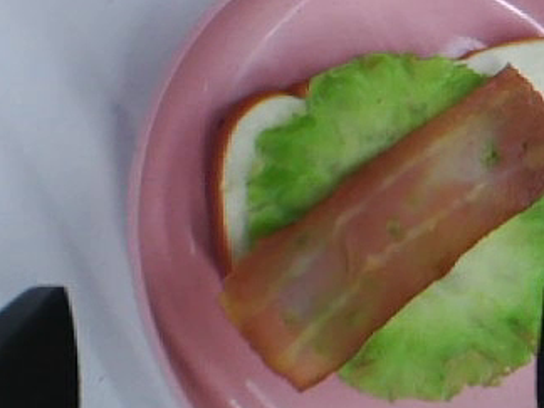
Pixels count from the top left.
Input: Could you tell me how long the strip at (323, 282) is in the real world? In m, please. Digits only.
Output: 0.124
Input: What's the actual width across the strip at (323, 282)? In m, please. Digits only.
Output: 0.043
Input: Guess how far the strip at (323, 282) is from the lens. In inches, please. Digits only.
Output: 10.3
